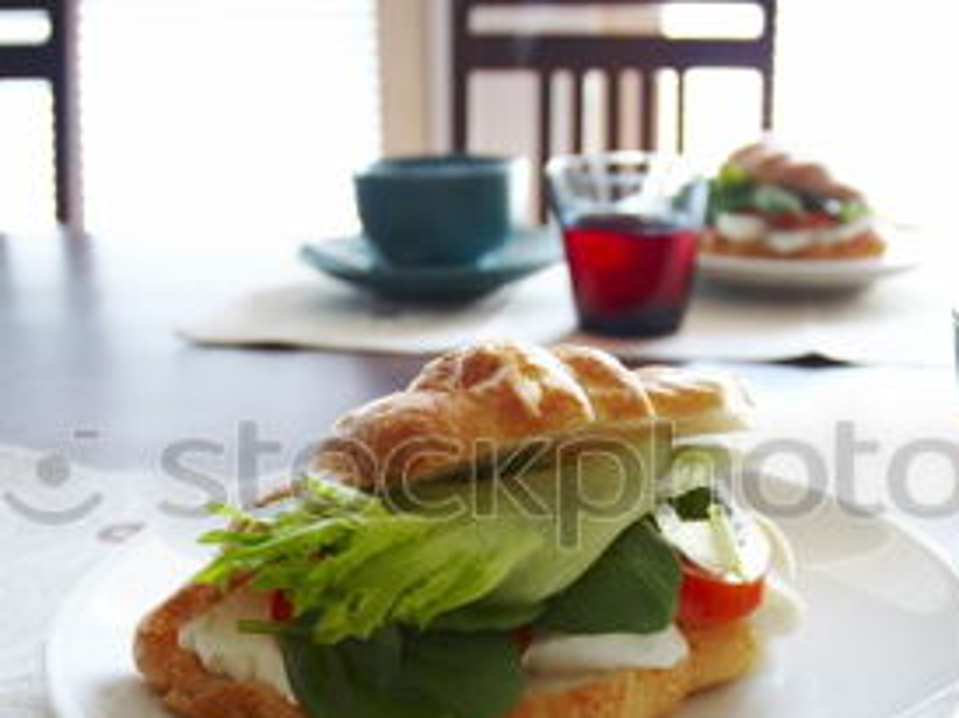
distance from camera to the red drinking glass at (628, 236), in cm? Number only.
90.0

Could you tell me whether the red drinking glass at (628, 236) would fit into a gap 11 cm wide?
yes

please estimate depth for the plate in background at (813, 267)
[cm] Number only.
96.5

